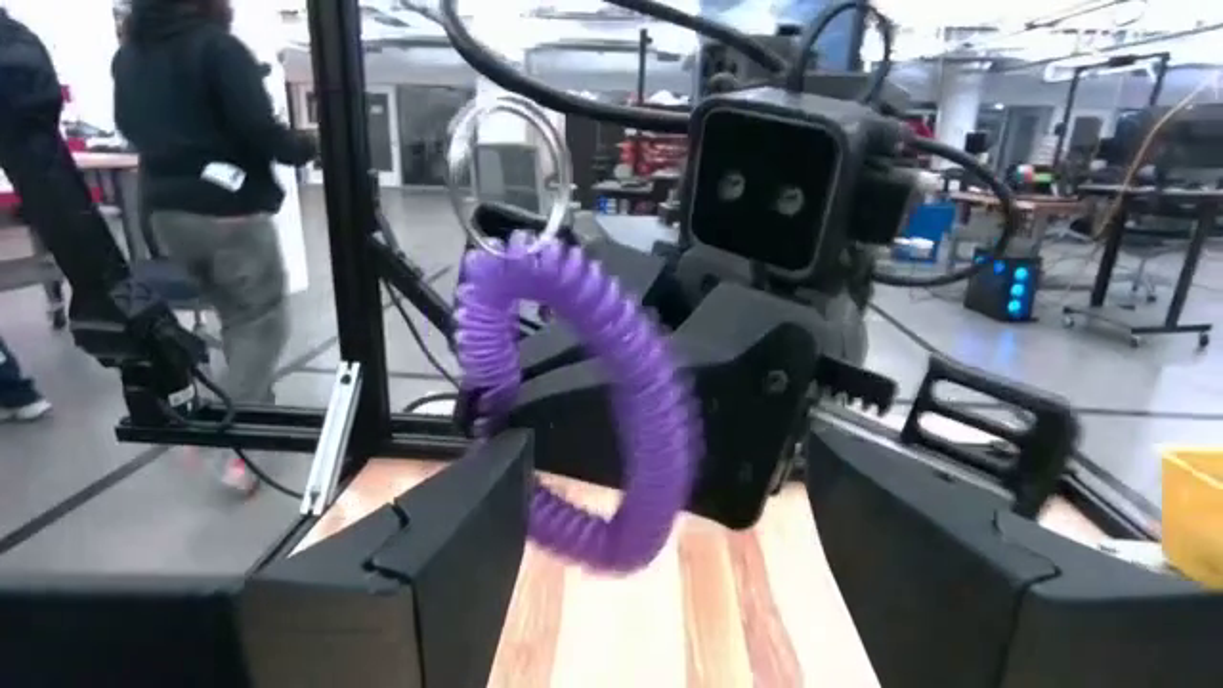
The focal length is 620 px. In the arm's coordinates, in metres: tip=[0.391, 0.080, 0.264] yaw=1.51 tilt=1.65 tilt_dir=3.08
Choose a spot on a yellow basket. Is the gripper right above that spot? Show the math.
Yellow basket: pixel (1191, 465)
Going straight down, the gripper lands at: (672, 463)
Offset right in the picture ~ 0.277 m
Offset up in the picture ~ 0.174 m
Picture right, in the arm's axes = (cos(yaw), sin(yaw)) = (cos(1.51), sin(1.51)) = (0.061, 0.998)
Picture up, in the arm's axes = (-sin(yaw), cos(yaw)) = (-0.998, 0.061)
Move = offset right * picture right + offset up * picture up = 0.277 * (0.061, 0.998) + 0.174 * (-0.998, 0.061) = (-0.157, 0.287) m
New position = tip + move = (0.391, 0.080) + (-0.157, 0.287) = (0.234, 0.367) m
Distance to move = sqrt((-0.157)**2 + 0.287**2) = 0.327 m
Lined up (within 0.02 m)? 0.327 >= 0.02, so no
